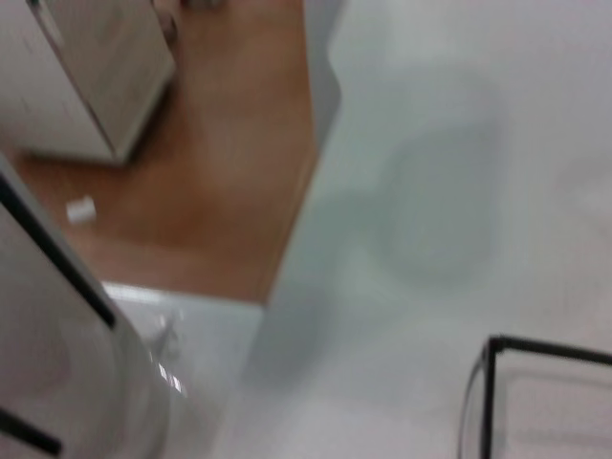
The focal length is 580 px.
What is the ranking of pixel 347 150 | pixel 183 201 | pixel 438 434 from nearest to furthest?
pixel 438 434
pixel 347 150
pixel 183 201

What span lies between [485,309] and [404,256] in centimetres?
5.0

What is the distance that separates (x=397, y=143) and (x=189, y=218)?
57.5 centimetres

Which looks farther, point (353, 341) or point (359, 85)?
point (359, 85)

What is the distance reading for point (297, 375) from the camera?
28.9 centimetres

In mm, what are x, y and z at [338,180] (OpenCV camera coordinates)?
(16, -31, 354)

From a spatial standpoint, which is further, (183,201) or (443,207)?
(183,201)

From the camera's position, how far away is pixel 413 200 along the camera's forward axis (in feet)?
1.12

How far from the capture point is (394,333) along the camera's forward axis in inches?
11.59

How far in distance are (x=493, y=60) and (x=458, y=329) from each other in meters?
0.22

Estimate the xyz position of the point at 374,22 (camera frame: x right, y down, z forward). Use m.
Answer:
(0.048, -0.161, 0.449)

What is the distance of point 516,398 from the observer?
269mm

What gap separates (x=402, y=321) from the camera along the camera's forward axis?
29.7cm

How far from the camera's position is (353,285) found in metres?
0.31

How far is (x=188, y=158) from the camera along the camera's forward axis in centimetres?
95.9

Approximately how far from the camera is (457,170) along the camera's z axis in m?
0.35

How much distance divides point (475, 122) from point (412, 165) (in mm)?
58

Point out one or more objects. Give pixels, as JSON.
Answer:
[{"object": "glasses", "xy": [490, 383]}, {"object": "cabinet", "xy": [96, 77]}]
